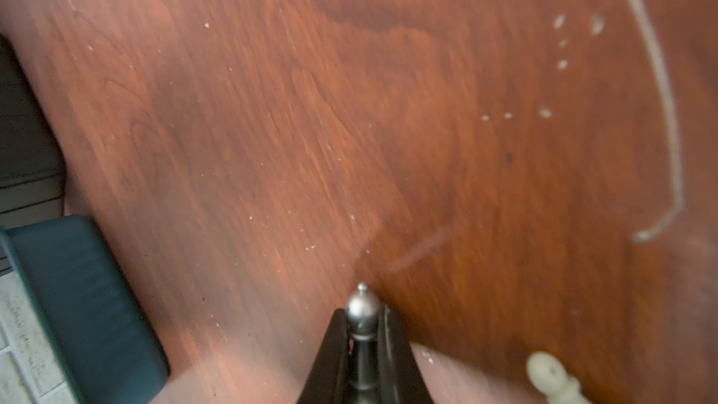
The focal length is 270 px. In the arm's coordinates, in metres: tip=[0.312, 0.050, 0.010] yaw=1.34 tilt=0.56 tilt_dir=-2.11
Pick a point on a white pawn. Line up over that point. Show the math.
White pawn: at (551, 380)
Where the gripper would land: (372, 320)
Error right in the picture: about 0.052 m
Error up in the picture: about 0.014 m (measured in the arm's xy plane; from this camera angle, the point appears below the landing spot)
Picture right, in the arm's axes = (cos(yaw), sin(yaw)) = (cos(1.34), sin(1.34)) = (0.229, 0.973)
Picture up, in the arm's axes = (-sin(yaw), cos(yaw)) = (-0.973, 0.229)
Move = error right * picture right + error up * picture up = 0.052 * (0.229, 0.973) + 0.014 * (-0.973, 0.229) = (-0.002, 0.054) m
Target = tip + move = (0.312, 0.050) + (-0.002, 0.054) = (0.310, 0.104) m
Distance to move = sqrt((-0.002)^2 + 0.054^2) = 0.054 m
Already lined up (within 0.02 m)? 0.054 >= 0.02, so no
